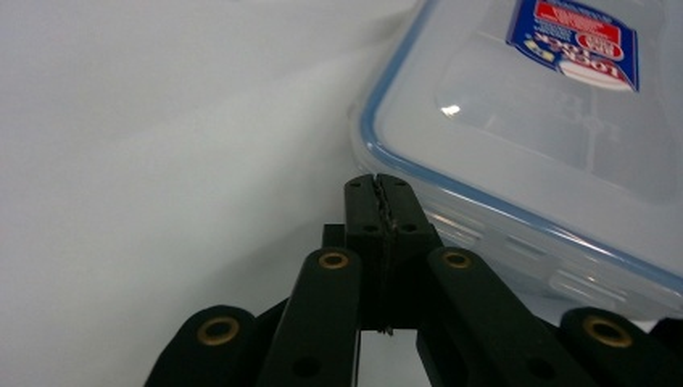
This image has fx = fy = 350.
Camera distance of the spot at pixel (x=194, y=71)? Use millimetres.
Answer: 201
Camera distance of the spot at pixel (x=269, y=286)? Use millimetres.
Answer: 145
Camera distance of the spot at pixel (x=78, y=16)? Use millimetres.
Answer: 213
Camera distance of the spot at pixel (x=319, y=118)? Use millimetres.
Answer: 194
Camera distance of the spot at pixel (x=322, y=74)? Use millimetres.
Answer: 211
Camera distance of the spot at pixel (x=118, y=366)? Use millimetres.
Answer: 125
